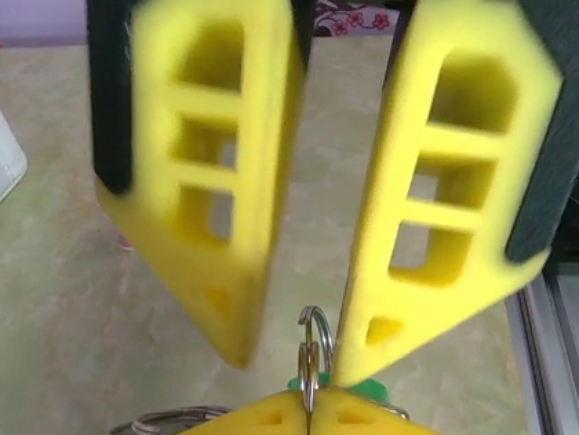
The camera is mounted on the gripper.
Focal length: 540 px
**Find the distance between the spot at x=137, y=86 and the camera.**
The camera is 7.6 cm from the spot at x=137, y=86.

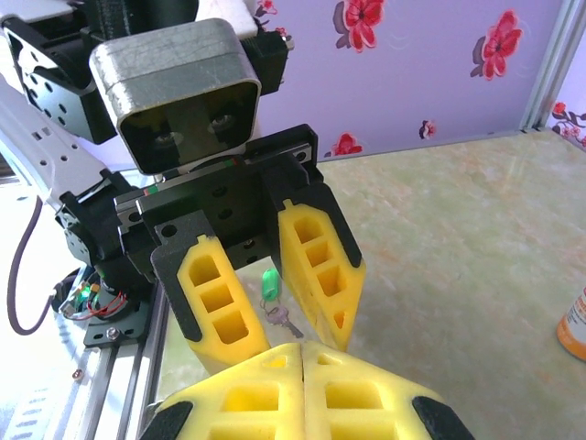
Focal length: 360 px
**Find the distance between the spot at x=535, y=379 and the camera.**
The camera is 33.6 cm from the spot at x=535, y=379.

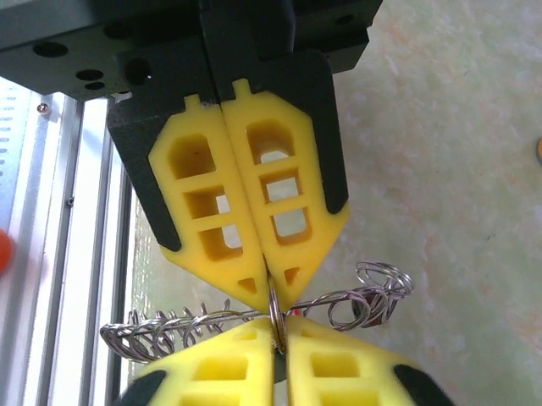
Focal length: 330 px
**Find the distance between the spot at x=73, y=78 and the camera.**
The camera is 8.7 cm from the spot at x=73, y=78.

